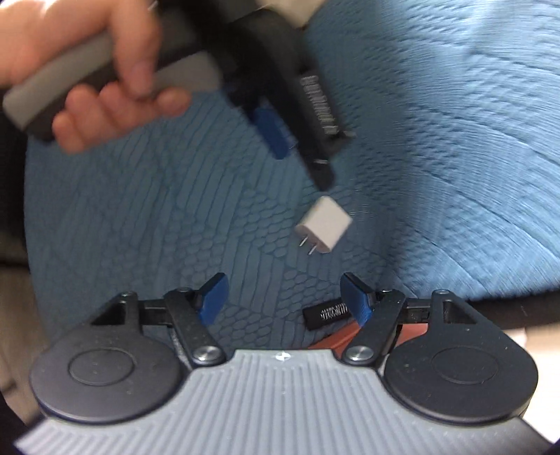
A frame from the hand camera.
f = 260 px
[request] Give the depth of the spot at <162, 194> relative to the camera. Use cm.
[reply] 24.3 cm
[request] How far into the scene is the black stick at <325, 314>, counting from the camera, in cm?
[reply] 26.5 cm
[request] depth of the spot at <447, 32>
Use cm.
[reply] 12.6 cm
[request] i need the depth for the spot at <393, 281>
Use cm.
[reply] 24.0 cm
